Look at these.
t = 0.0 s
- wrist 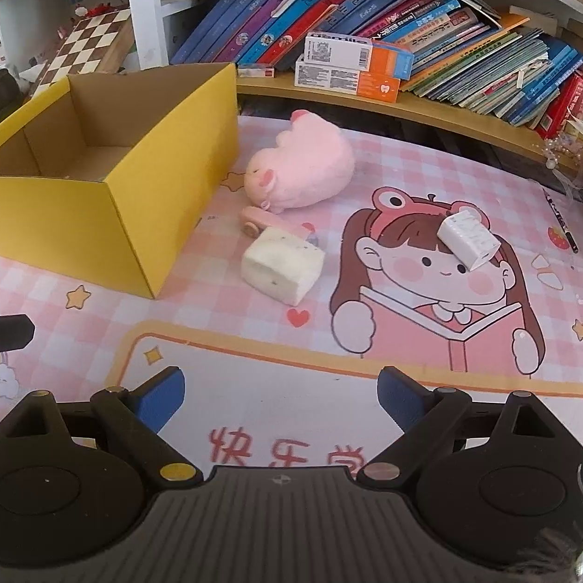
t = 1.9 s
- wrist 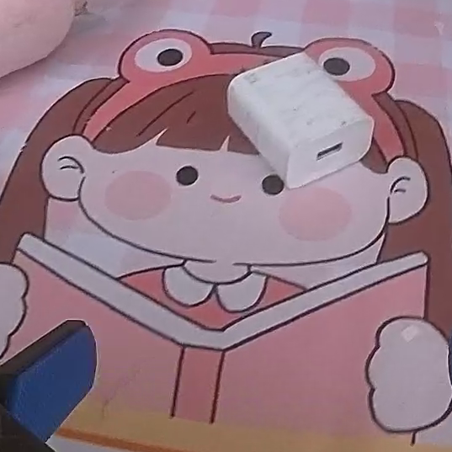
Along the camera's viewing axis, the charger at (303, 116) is 26 centimetres out.
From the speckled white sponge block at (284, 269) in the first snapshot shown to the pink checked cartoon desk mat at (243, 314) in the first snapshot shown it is 5 centimetres.
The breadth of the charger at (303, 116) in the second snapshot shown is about 6 centimetres.
